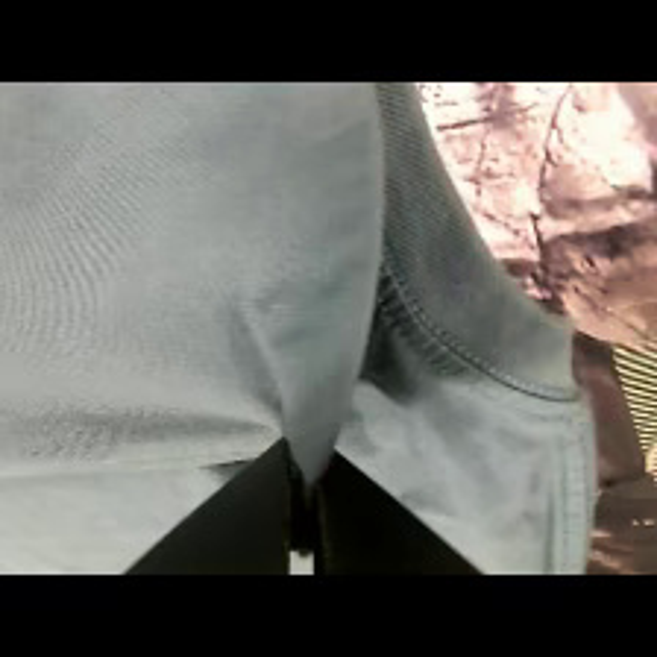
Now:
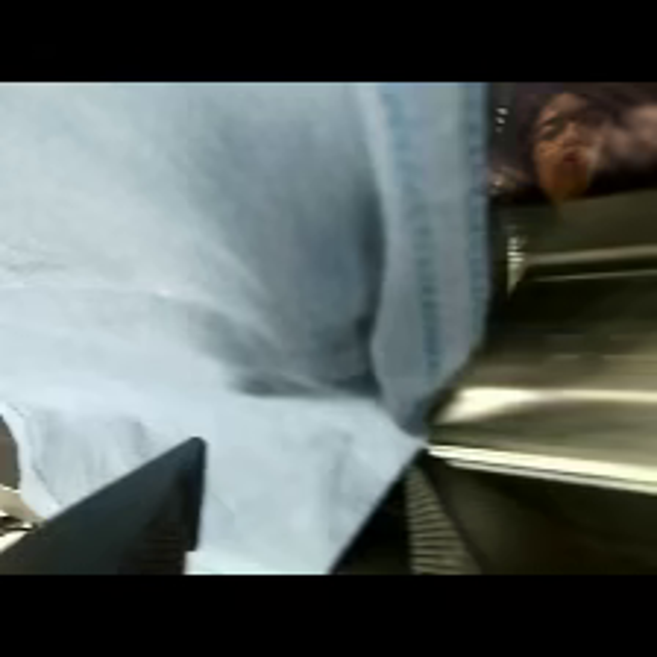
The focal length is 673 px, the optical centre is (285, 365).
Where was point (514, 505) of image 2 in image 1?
on the gripper
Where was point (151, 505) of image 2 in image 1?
on the gripper
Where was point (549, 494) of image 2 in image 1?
out of view
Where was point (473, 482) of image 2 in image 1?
on the gripper
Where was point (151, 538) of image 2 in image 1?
on the gripper
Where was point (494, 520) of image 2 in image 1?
on the gripper
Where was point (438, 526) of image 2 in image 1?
on the gripper
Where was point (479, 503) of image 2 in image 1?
on the gripper
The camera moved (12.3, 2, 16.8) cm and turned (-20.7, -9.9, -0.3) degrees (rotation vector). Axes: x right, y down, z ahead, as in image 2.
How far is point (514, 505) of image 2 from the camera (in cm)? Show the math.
In image 1: it moves with the camera, so can't triangulate
Depth ~ 14.7 cm
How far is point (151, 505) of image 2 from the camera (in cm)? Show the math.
In image 1: it moves with the camera, so can't triangulate
Depth ~ 14.8 cm
